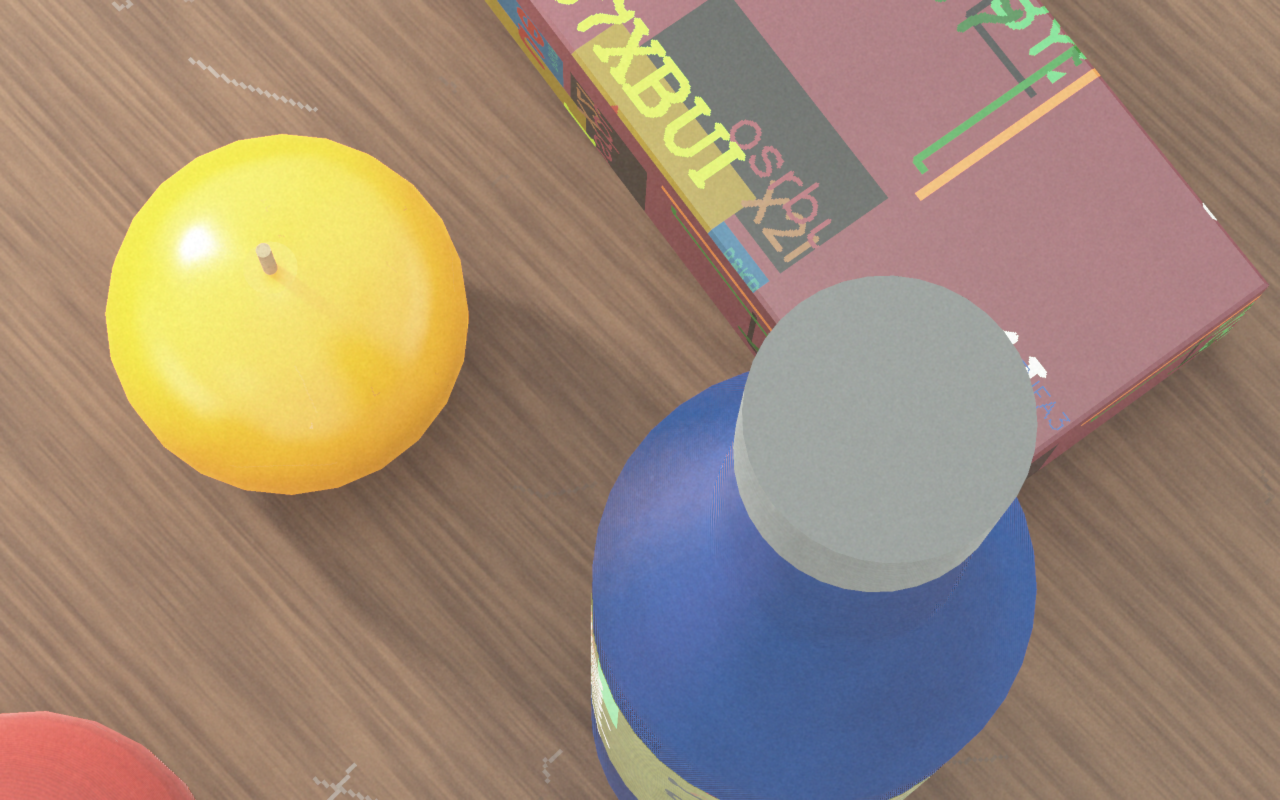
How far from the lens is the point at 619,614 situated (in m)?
0.35

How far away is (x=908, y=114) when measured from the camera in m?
0.49

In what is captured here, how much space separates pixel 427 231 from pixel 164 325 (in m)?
0.05

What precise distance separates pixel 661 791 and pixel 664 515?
0.09 m

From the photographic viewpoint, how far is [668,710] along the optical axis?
352mm

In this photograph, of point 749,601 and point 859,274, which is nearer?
point 749,601

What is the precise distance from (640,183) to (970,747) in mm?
121

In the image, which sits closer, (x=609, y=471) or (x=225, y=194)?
(x=225, y=194)

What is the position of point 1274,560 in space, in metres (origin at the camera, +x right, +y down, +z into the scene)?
(0.119, 0.030, 0.506)

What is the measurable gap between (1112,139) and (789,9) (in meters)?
0.06

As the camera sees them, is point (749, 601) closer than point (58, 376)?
Yes

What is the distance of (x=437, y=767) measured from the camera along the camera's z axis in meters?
0.49

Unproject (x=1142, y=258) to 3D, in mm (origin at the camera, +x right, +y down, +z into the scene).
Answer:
(90, -25, 484)

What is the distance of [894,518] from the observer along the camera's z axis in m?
0.27

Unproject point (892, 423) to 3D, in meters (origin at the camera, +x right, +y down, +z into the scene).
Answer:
(0.026, 0.002, 0.273)

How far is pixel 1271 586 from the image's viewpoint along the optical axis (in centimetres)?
50.5

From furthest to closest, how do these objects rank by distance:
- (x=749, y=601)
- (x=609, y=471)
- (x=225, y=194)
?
1. (x=609, y=471)
2. (x=225, y=194)
3. (x=749, y=601)

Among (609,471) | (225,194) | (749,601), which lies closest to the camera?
(749,601)

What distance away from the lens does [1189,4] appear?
53.3 centimetres

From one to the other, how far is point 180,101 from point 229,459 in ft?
0.30

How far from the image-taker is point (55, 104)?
52.3 cm

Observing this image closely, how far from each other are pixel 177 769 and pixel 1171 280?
201 millimetres

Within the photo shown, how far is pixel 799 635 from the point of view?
317 millimetres
